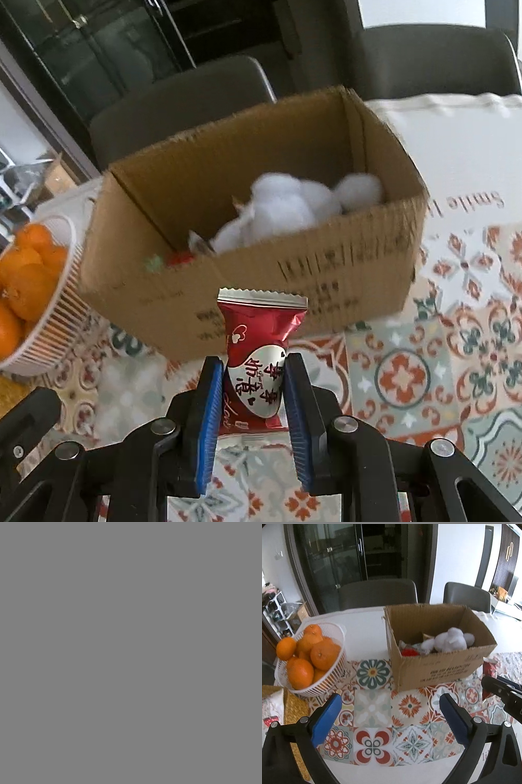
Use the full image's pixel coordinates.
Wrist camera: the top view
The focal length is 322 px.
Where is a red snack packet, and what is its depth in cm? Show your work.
Location: (258, 345)
Endpoints: (262, 290), (262, 432)
Size in the image = 432 - 290 = 142 px
True size ≈ 5.5 cm
Distance = focal length × true size / size in the image = 322 × 5.5 / 142 = 12.5 cm
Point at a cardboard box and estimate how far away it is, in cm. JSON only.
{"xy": [299, 277], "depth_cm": 20.3}
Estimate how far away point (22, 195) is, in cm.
136.6
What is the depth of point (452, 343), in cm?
24.5
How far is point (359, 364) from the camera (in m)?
0.266
